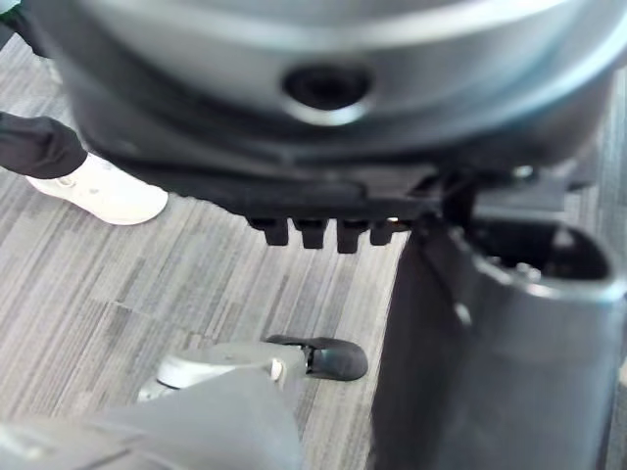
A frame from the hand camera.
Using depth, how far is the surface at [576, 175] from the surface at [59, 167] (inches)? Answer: 27.5 inches.
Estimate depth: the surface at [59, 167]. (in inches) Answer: 19.8 inches.
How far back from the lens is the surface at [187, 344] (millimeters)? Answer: 549 millimeters.
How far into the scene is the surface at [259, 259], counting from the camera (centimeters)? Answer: 57.0 centimeters.
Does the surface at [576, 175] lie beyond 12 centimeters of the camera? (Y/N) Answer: N.
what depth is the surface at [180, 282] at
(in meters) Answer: 0.566 meters.
